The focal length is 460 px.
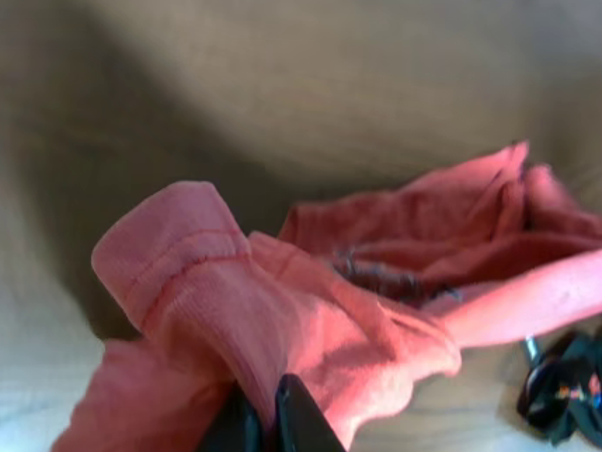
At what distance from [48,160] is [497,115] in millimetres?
501

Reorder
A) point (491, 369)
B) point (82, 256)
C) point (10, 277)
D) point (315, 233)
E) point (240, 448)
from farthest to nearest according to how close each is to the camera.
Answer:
1. point (491, 369)
2. point (315, 233)
3. point (82, 256)
4. point (10, 277)
5. point (240, 448)

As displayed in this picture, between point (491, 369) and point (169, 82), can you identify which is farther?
point (491, 369)

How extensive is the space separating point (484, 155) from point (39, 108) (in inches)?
18.47

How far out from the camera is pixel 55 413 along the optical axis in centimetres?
30.3

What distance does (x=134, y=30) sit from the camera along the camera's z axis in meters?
0.365

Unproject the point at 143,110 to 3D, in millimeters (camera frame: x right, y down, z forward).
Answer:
(-127, -93, 361)

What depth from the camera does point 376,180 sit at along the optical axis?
0.469 meters

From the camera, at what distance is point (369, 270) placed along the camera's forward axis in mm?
426

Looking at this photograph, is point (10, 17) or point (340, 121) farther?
point (340, 121)

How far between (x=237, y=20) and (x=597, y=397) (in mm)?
576

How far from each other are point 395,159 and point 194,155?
0.216 metres

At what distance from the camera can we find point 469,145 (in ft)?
1.785

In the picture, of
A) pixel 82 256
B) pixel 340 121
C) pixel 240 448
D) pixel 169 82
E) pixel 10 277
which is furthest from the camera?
pixel 340 121

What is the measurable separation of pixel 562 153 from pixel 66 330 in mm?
629

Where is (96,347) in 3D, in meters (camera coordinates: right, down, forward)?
(-0.150, 0.089, 0.322)

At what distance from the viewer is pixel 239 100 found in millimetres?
404

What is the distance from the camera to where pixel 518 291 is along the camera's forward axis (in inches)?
15.44

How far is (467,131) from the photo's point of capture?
1.791ft

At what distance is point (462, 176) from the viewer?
525 mm

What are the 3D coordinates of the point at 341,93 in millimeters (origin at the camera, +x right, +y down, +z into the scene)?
(40, -132, 461)

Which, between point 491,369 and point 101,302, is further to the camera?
point 491,369
